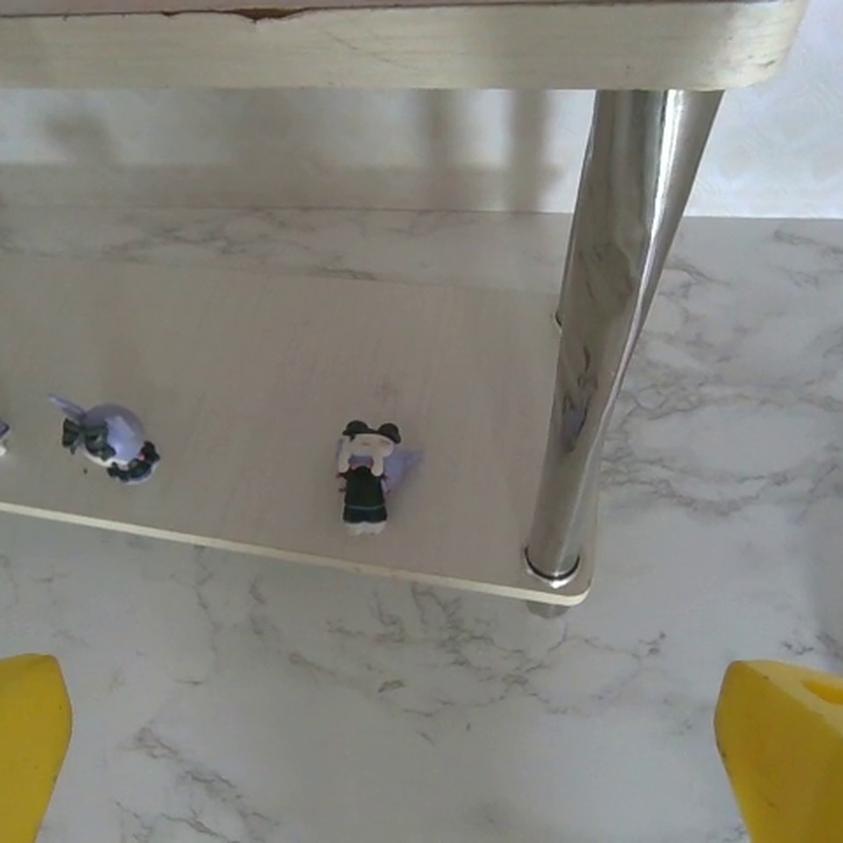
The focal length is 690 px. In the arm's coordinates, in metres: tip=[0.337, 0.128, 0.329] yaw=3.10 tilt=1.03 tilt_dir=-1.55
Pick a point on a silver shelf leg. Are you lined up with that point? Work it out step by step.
Silver shelf leg: pixel (647, 132)
Going straight down, the gripper lands at: (463, 840)
Error right in the picture: about 0.052 m
Error up in the picture: about 0.101 m
Picture right, in the arm's axes = (cos(yaw), sin(yaw)) = (cos(3.10), sin(3.10)) = (-0.999, 0.042)
Picture up, in the arm's axes = (-sin(yaw), cos(yaw)) = (-0.042, -0.999)
Move = error right * picture right + error up * picture up = 0.052 * (-0.999, 0.042) + 0.101 * (-0.042, -0.999) = (-0.056, -0.099) m
Goal = tip + move = (0.337, 0.128) + (-0.056, -0.099) = (0.281, 0.029) m
Distance to move = sqrt((-0.056)^2 + (-0.099)^2) = 0.114 m
Lined up (within 0.02 m)? 0.114 >= 0.02, so no
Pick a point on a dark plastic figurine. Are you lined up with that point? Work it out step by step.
Dark plastic figurine: pixel (109, 434)
Going straight down, the gripper lands at: (463, 840)
Error right in the picture: about -0.173 m
Error up in the picture: about 0.180 m
Picture right, in the arm's axes = (cos(yaw), sin(yaw)) = (cos(3.10), sin(3.10)) = (-0.999, 0.042)
Picture up, in the arm's axes = (-sin(yaw), cos(yaw)) = (-0.042, -0.999)
Move = error right * picture right + error up * picture up = -0.173 * (-0.999, 0.042) + 0.180 * (-0.042, -0.999) = (0.165, -0.187) m
Goal = tip + move = (0.337, 0.128) + (0.165, -0.187) = (0.502, -0.059) m
Distance to move = sqrt(0.165^2 + (-0.187)^2) = 0.249 m
Lined up (within 0.02 m)? 0.249 >= 0.02, so no
